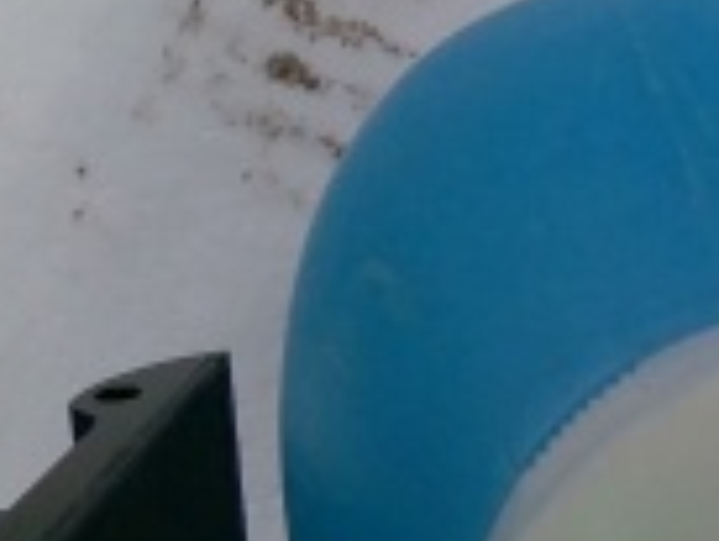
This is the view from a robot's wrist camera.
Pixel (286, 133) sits 227 millimetres from the camera.
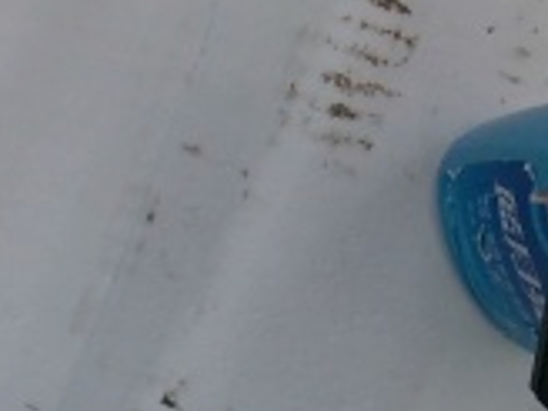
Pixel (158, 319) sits 291 millimetres from the camera.
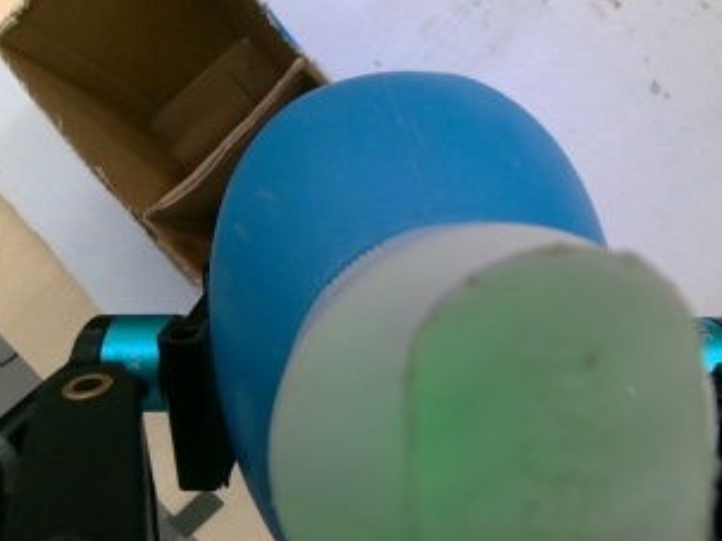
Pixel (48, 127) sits 389 millimetres from the camera.
